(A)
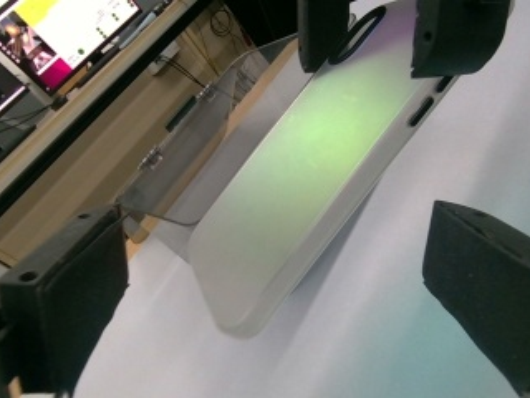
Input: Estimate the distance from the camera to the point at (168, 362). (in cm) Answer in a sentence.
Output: The camera sees the point at (168, 362) at a depth of 29.7 centimeters.
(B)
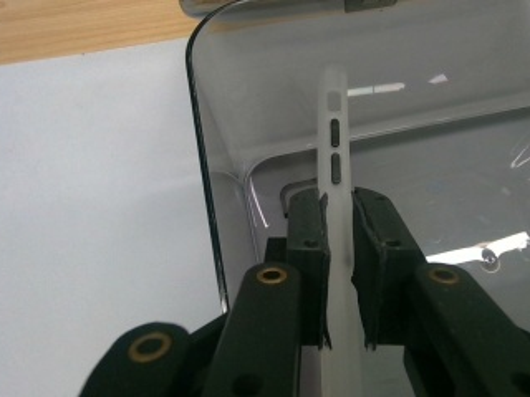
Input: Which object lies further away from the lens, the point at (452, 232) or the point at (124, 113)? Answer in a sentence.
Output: In terms of distance to the camera, between the point at (452, 232) and the point at (124, 113) the larger belongs to the point at (124, 113).
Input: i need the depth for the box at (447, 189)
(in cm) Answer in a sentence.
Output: The camera is separated from the box at (447, 189) by 18.5 centimeters.
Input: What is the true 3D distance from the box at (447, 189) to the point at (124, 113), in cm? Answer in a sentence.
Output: The Euclidean distance from the box at (447, 189) to the point at (124, 113) measures 19.1 centimeters.
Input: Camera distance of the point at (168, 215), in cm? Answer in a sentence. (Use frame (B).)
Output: Measured from the camera, the point at (168, 215) is 19.5 centimeters away.
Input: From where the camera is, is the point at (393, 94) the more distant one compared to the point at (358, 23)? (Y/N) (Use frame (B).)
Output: Y.
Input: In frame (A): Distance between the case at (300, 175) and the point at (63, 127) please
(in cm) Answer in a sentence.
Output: The segment joining the case at (300, 175) and the point at (63, 127) has a length of 130.7 centimeters.
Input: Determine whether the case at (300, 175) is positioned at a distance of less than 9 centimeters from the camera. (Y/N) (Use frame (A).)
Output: N.
